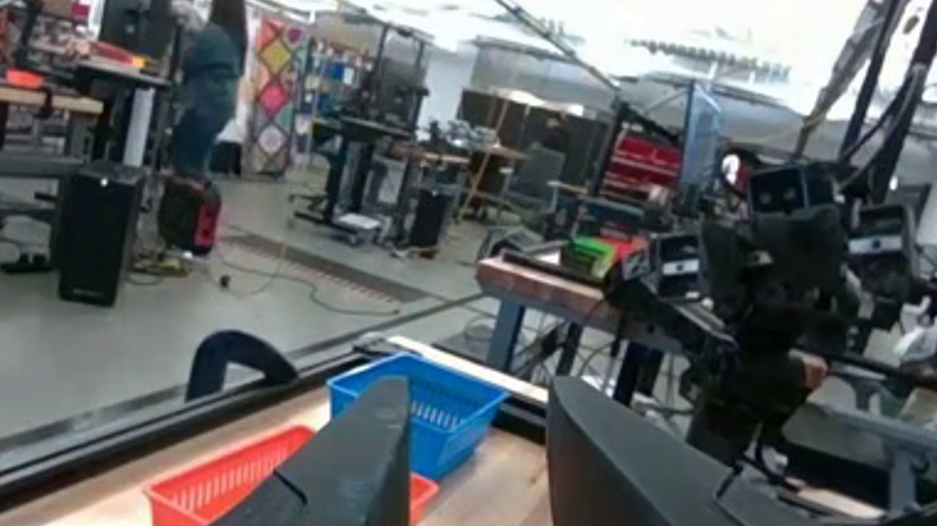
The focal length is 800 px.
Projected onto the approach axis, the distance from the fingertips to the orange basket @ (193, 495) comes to 288 mm.
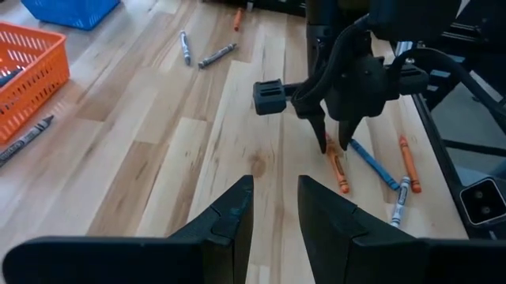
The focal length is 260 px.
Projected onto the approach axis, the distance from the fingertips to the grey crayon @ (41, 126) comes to 187 mm.
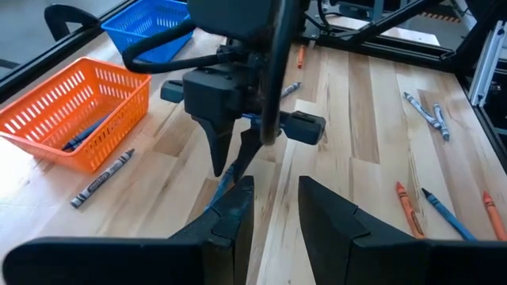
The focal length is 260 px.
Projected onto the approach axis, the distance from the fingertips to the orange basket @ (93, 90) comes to 289 mm.
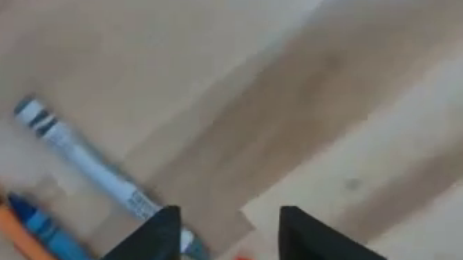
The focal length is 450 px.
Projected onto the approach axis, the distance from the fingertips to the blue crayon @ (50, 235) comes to 53 mm.
